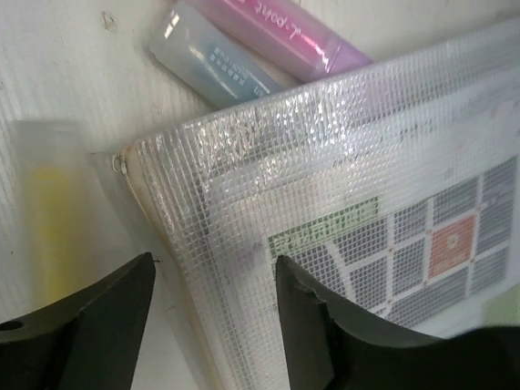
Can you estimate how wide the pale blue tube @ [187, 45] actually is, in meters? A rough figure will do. Approximately 0.02 meters.
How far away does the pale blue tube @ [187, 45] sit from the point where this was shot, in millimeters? Its depth is about 138 millimeters.
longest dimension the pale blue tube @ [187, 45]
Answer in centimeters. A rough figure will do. I'd guess 4 centimeters.
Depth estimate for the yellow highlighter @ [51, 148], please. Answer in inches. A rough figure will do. It's about 5 inches away.
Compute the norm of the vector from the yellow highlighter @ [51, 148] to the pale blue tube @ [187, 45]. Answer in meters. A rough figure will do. It comes to 0.07 meters.
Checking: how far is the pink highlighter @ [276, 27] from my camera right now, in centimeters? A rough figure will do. The depth is 14 centimeters.
